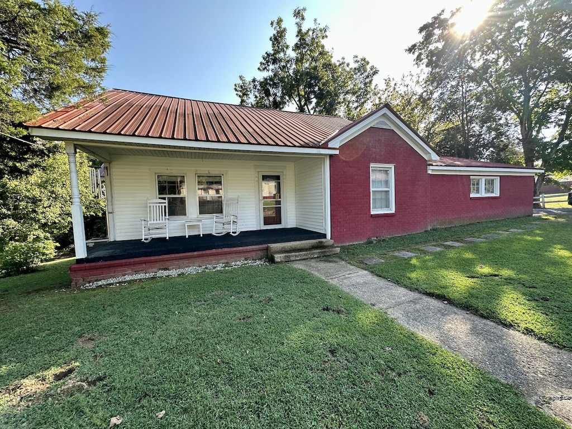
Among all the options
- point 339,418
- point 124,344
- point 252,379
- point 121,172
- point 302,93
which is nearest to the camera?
point 339,418

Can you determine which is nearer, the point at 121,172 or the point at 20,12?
the point at 20,12

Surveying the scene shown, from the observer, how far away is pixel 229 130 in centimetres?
629

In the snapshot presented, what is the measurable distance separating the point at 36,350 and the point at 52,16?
5877 mm

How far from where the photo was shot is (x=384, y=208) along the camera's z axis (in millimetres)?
7910

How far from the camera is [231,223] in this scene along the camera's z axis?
7.19 meters

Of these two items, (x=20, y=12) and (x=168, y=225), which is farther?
(x=168, y=225)

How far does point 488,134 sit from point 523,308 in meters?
27.1

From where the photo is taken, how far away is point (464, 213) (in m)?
9.97

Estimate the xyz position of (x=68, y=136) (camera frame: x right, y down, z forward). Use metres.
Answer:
(-3.98, -1.43, 4.34)

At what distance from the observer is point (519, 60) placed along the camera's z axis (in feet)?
58.1

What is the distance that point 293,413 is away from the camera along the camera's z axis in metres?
1.71

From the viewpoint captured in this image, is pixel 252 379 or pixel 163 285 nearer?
pixel 252 379

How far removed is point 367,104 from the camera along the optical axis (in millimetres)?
22297

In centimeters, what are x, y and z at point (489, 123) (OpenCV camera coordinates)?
(1904, -851, 2217)

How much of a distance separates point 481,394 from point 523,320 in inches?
65.1

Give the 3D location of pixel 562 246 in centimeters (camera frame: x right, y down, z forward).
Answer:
(689, 80, 589)

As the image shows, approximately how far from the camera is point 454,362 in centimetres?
217

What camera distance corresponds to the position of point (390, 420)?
1627 mm

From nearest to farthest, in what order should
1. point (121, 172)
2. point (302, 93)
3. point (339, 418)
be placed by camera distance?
point (339, 418) → point (121, 172) → point (302, 93)

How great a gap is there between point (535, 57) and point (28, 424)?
28.1 m

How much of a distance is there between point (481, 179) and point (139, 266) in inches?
522

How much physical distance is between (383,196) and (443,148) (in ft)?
72.0
